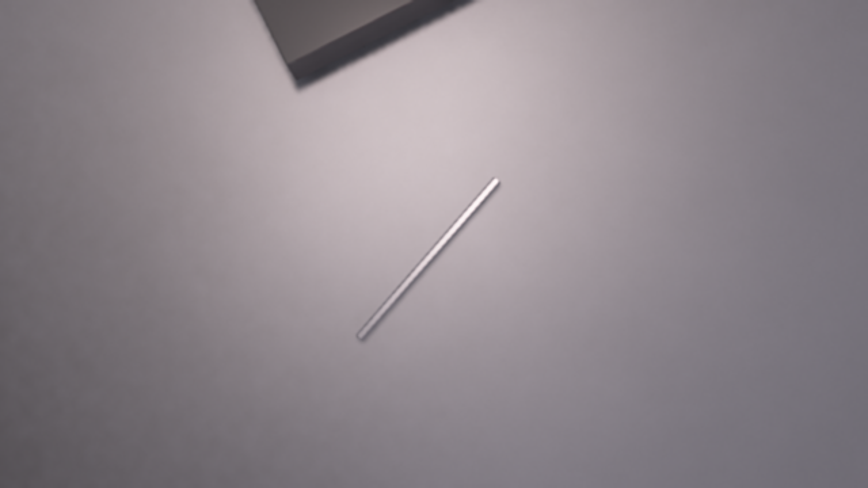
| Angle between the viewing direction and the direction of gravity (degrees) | 9 |
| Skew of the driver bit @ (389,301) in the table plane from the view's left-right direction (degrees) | 49 |
